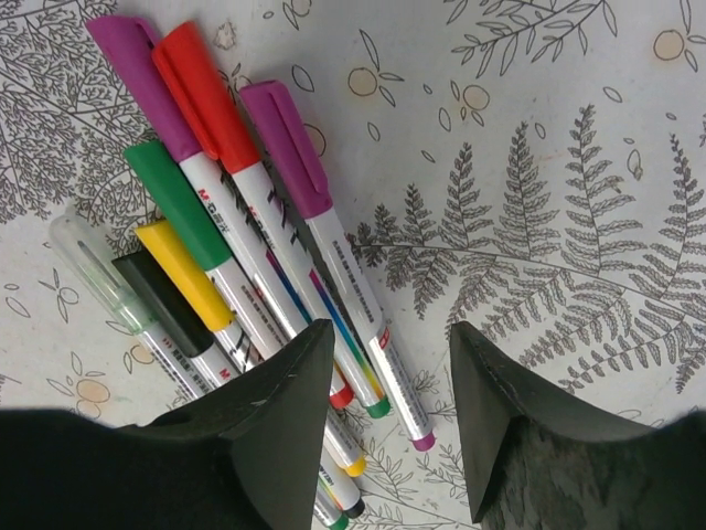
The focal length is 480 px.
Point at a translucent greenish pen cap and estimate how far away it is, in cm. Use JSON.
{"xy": [78, 245], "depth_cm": 15.9}
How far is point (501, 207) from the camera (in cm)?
15.4
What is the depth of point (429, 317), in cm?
17.1
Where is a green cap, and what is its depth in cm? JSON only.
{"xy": [157, 170], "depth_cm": 14.0}
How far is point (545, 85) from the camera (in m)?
0.140
